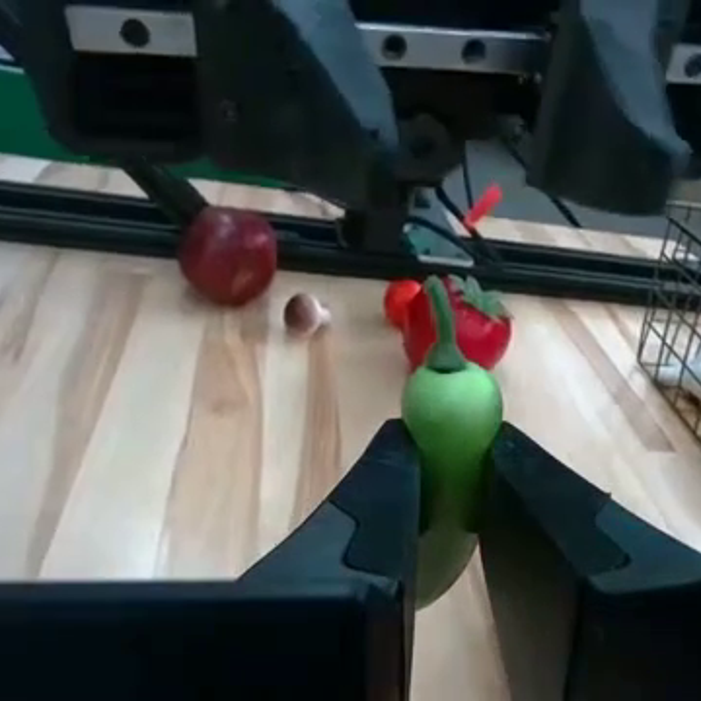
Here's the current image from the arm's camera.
* **width of the tomato near (226, 254):** 65 millimetres
* **closer to camera (the stem vs the tomato near (226, 254)):** The stem
* **the red pepper near (481, 318) distance from lens:** 395 millimetres
* **straight-line distance the tomato near (226, 254) to the stem near (446, 361):** 364 millimetres
